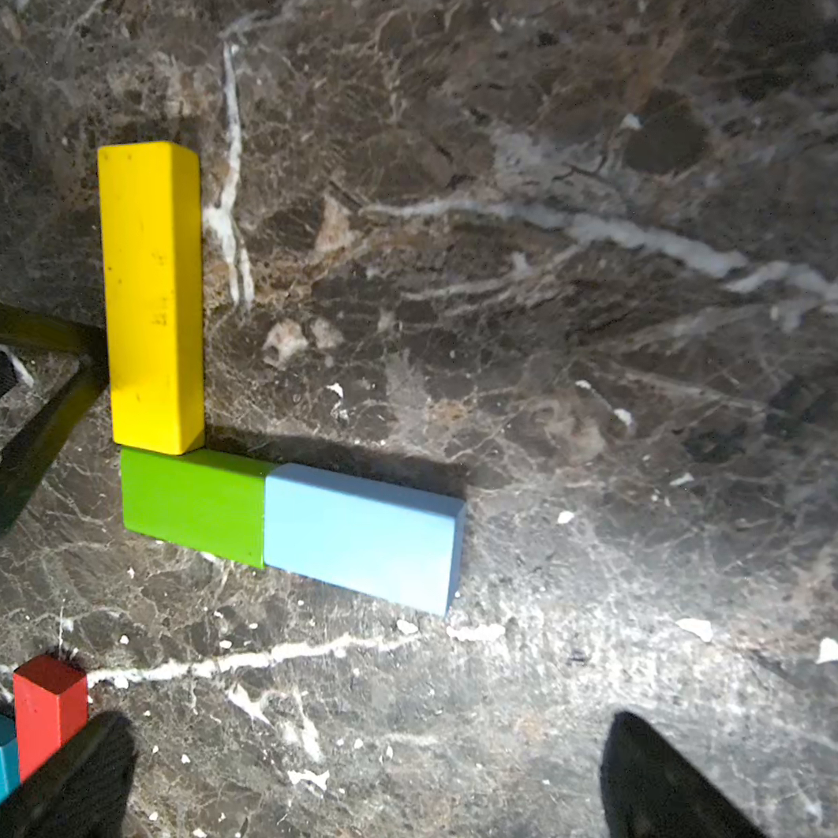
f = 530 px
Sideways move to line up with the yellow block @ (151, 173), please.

It's 2.6 in left.

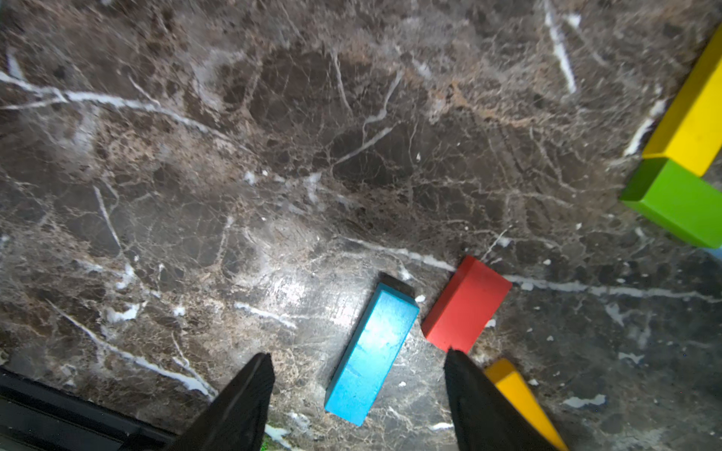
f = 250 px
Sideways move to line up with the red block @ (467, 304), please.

It's 2.9 in right.

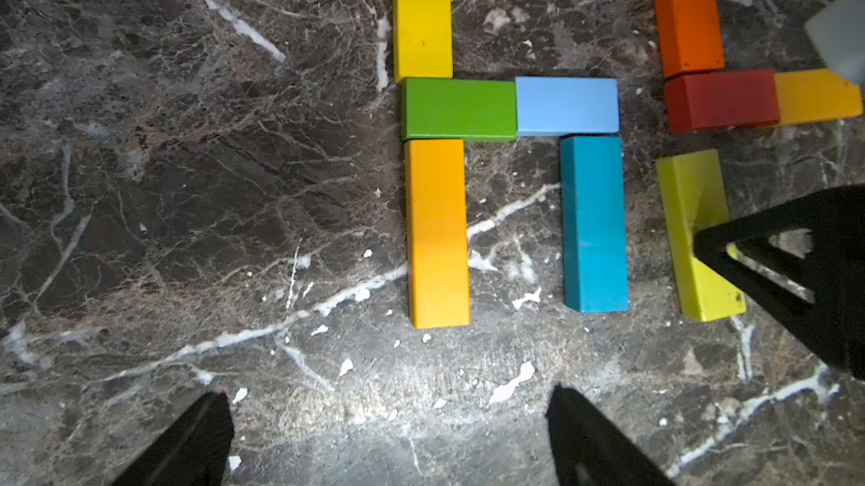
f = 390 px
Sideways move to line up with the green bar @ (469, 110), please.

It's 1.8 in right.

